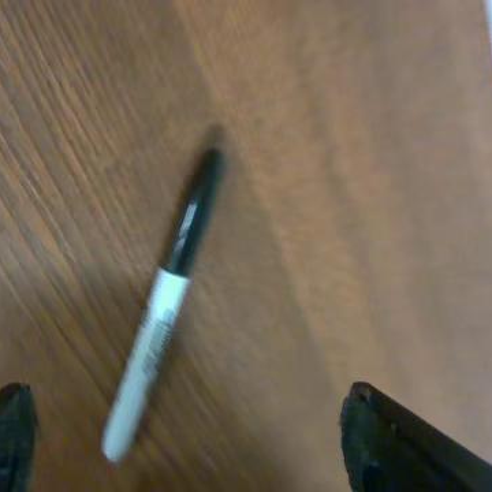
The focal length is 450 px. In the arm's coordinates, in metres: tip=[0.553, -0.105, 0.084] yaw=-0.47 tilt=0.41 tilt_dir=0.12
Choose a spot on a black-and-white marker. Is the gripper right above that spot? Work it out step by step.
Black-and-white marker: at (166, 295)
Going straight down, the gripper lands at: (114, 277)
Gap right in the image ≈ 0.020 m
Gap up in the image ≈ -0.009 m
Image right, in the arm's axes = (cos(yaw), sin(yaw)) = (cos(-0.47), sin(-0.47)) = (0.892, -0.453)
Image up, in the arm's axes = (-sin(yaw), cos(yaw)) = (0.453, 0.892)
Move = gap right * image right + gap up * image up = 0.020 * (0.892, -0.453) + (-0.009) * (0.453, 0.892) = (0.014, -0.017) m
Target = tip + move = (0.553, -0.105) + (0.014, -0.017) = (0.567, -0.122) m
Length of the move = sqrt(0.014^2 + (-0.017)^2) = 0.022 m
Lined up (within 0.02 m)? 0.022 >= 0.02, so no
